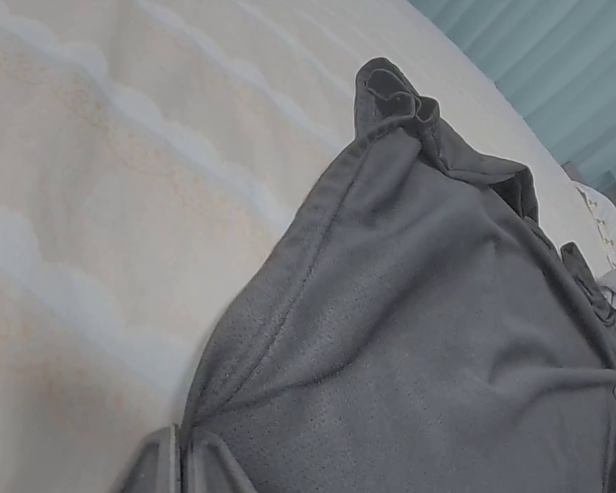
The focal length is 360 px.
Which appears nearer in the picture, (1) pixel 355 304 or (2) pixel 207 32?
(1) pixel 355 304

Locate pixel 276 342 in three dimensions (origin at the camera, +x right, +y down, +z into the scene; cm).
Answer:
(-0.9, 2.9, 11.0)

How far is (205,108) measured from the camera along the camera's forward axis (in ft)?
0.476

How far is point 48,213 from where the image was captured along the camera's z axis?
0.081 meters

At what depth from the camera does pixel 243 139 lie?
0.494ft

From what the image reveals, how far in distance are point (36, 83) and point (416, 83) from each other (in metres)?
0.378

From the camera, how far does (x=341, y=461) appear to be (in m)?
0.107

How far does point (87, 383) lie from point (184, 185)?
73 millimetres

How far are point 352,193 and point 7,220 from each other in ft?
0.469

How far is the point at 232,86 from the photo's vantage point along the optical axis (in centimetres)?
16.6

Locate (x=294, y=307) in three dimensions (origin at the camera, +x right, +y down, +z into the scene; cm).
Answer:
(-0.4, 2.0, 12.1)

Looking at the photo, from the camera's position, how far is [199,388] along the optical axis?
88 mm

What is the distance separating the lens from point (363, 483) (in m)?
0.108

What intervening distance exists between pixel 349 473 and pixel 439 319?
0.089 metres

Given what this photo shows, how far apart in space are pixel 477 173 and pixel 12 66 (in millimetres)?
301

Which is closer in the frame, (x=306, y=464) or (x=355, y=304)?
(x=306, y=464)

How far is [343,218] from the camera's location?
0.162m

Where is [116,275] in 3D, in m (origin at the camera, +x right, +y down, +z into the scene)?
(-0.051, 0.008, 0.088)

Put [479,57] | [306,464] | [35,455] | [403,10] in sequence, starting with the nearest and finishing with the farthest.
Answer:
[35,455], [306,464], [403,10], [479,57]

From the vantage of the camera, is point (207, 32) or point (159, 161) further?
point (207, 32)

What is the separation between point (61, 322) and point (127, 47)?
0.410 feet

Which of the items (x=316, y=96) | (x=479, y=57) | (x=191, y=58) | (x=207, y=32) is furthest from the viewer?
(x=479, y=57)

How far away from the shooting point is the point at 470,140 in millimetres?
400
